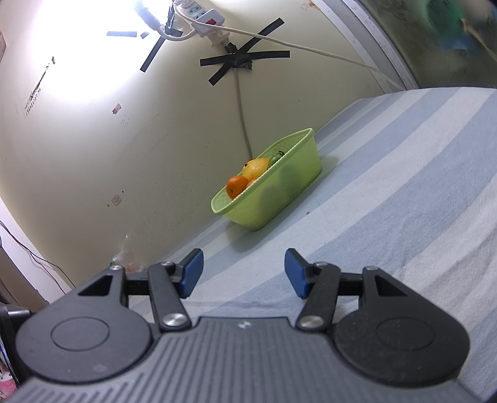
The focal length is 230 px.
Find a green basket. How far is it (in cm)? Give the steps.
Position in the image: (259, 203)
Endpoints: (229, 219), (315, 142)
Apparent size = sqrt((315 - 229)^2 + (219 - 142)^2) = 115 px
Real size ≈ 14.2 cm
Distance from the camera = focal length * real size / apparent size = 230 * 14.2 / 115 = 28.4 cm
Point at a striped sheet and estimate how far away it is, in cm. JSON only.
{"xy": [403, 197], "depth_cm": 14.3}
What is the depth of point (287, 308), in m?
0.147
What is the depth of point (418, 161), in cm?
15.4
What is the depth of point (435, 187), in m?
0.122
